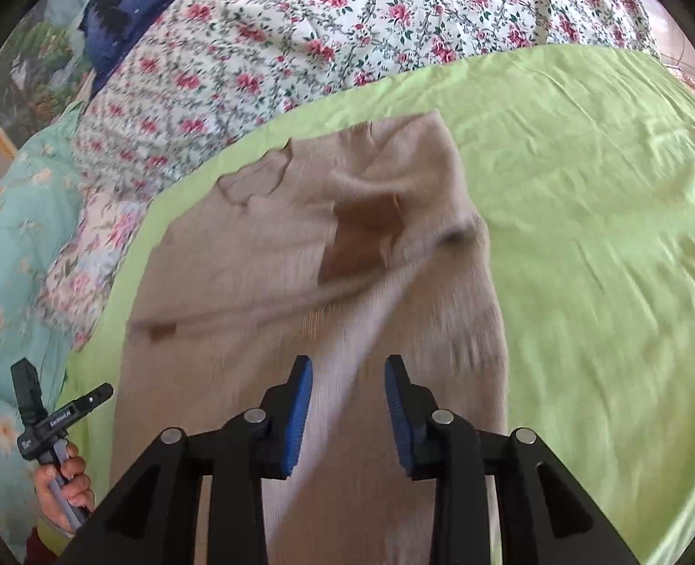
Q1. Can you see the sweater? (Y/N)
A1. Y

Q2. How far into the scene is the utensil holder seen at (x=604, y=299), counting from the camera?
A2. no utensil holder in this image

